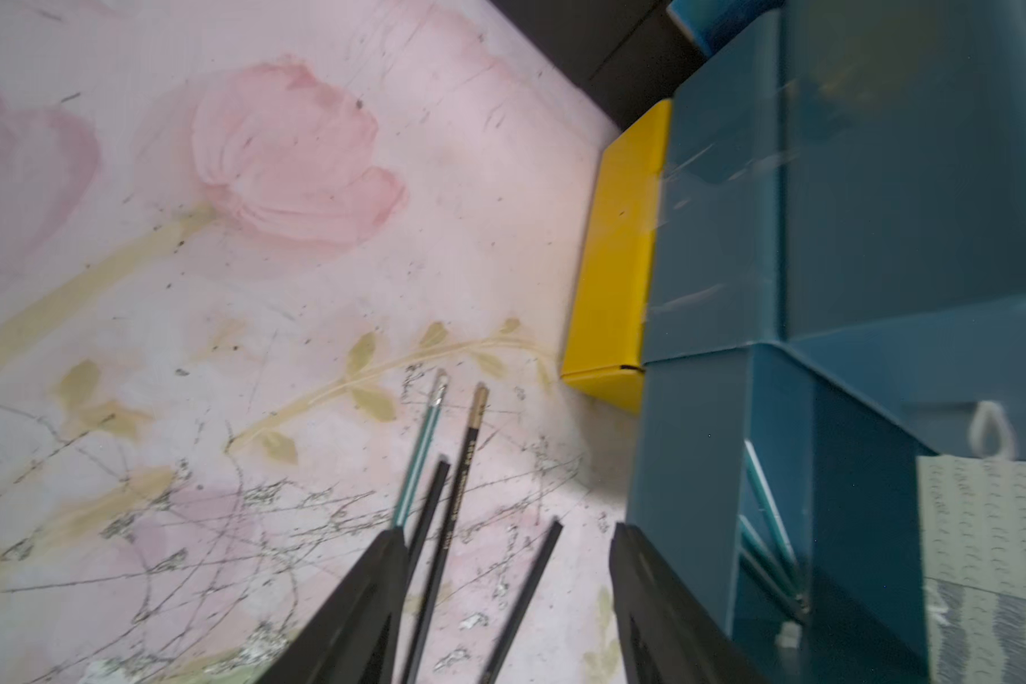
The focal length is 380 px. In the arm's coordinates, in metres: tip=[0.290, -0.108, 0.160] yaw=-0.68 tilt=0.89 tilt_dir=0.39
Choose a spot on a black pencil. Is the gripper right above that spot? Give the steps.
Black pencil: pixel (480, 388)
Going straight down, the gripper lands at: (379, 496)
Error right in the picture ≈ 0.058 m
Error up in the picture ≈ 0.060 m
Picture right, in the arm's axes = (cos(yaw), sin(yaw)) = (cos(-0.68), sin(-0.68)) = (0.778, -0.629)
Picture up, in the arm's axes = (-sin(yaw), cos(yaw)) = (0.629, 0.778)
Move = error right × picture right + error up × picture up = 0.058 × (0.778, -0.629) + 0.060 × (0.629, 0.778) = (0.083, 0.010) m
Goal = tip + move = (0.290, -0.108) + (0.083, 0.010) = (0.373, -0.098) m
Distance to move = √(0.083² + 0.010²) = 0.084 m
Lined up (within 0.02 m)? 0.084 ≥ 0.02, so no
